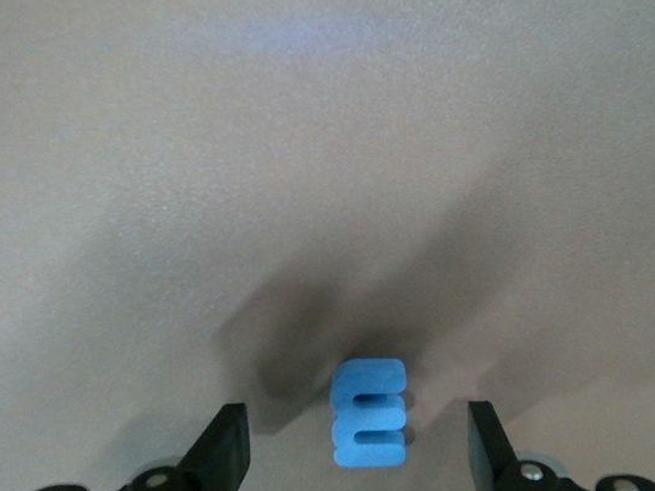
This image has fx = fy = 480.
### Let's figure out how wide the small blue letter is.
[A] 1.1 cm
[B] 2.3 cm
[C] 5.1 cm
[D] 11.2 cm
B

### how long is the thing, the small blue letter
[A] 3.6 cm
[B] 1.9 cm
A

